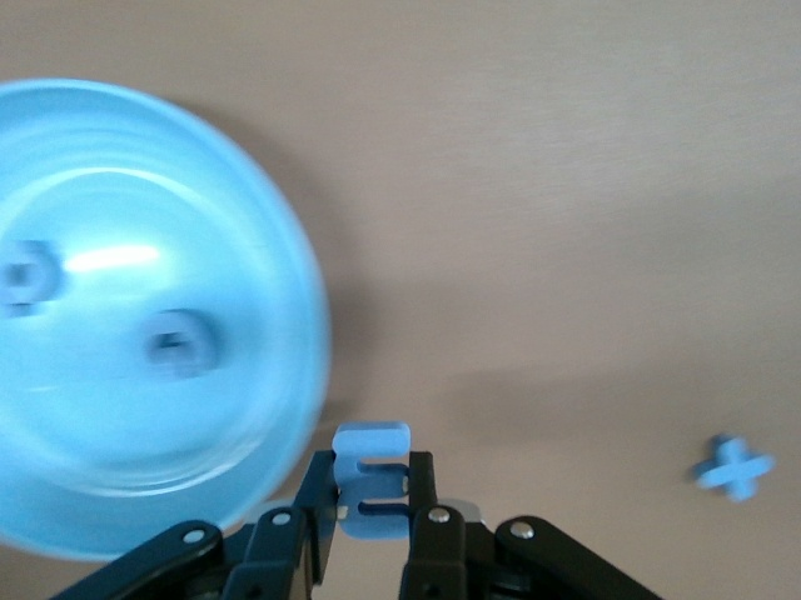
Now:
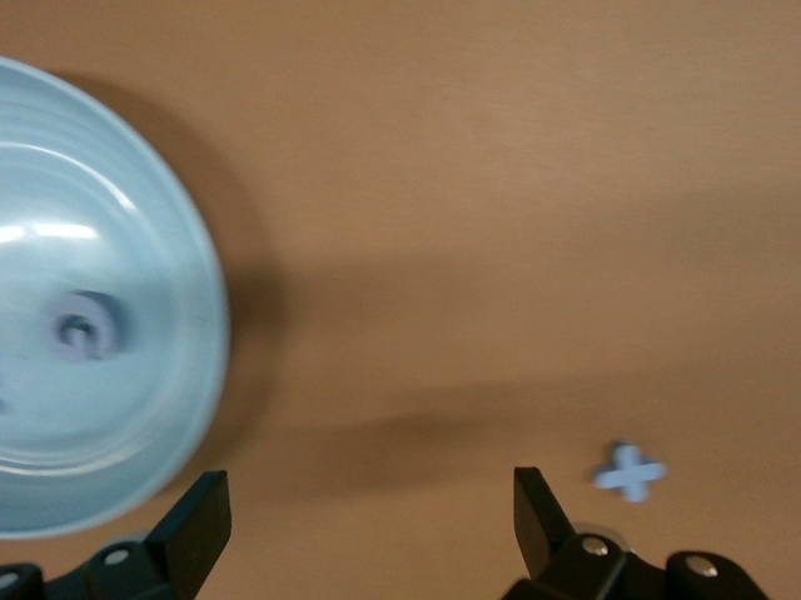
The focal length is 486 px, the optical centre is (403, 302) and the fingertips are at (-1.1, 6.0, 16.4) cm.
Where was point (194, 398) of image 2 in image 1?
[293, 407]
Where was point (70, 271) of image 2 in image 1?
[163, 290]
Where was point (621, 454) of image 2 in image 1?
[725, 449]
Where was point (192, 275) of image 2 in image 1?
[287, 285]
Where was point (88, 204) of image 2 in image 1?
[179, 223]
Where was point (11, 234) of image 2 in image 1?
[101, 257]
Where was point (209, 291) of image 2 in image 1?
[305, 300]
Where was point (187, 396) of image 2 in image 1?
[284, 406]
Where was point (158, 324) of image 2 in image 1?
[253, 336]
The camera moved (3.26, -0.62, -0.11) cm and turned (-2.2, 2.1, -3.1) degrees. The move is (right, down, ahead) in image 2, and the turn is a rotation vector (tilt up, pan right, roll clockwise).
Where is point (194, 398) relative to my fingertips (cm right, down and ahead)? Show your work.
Same point in image 1: (293, 407)
Lens distortion: small
With the camera's turn undone = (293, 407) rotated by (2.2, -2.1, 3.1) degrees = (270, 382)
Disparity in x = 270 − 194 = 76 px
Pixels from centre = 270 − 403 = -133 px
Depth = (focal length × move right − pixels from centre × move ahead) ÷ disparity = (486 × 3.26 − (-133) × (-0.11)) ÷ 76 = (1584.36 − 14.63) ÷ 76 = 1569.73 ÷ 76 = 20.7 cm
Right of the camera = (x − centre x) × depth ÷ focal length = (194 − 403) × 20.7 ÷ 486 = -8.9 cm
Down from the camera = (y − centre y) × depth ÷ focal length = (398 − 302) × 20.7 ÷ 486 = 4.1 cm
From the fingertips = (right, down, depth) − fingertips = (-8.9, 4.1, 20.7) − (-1.1, 6.0, 16.4) = (-7.8, -1.9, 4.3) cm
Between the fingers? no
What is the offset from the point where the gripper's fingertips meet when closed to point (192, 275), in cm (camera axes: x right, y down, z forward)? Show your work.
Same point in image 1: (287, 285)
Lens distortion: small
With the camera's turn undone = (287, 285) rotated by (2.2, -2.1, 3.1) degrees = (269, 259)
Disparity in x = 269 − 192 = 77 px
Pixels from centre = 269 − 403 = -134 px
Depth = (focal length × move right − pixels from centre × move ahead) ÷ disparity = (486 × 3.26 − (-134) × (-0.11)) ÷ 77 = (1584.36 − 14.74) ÷ 77 = 1569.62 ÷ 77 = 20.4 cm
Right of the camera = (x − centre x) × depth ÷ focal length = (192 − 403) × 20.4 ÷ 486 = -8.9 cm
Down from the camera = (y − centre y) × depth ÷ focal length = (275 − 302) × 20.4 ÷ 486 = -1.1 cm
From the fingertips = (right, down, depth) − fingertips = (-8.9, -1.1, 20.4) − (-1.1, 6.0, 16.4) = (-7.8, -7.1, 4.0) cm
Between the fingers? no
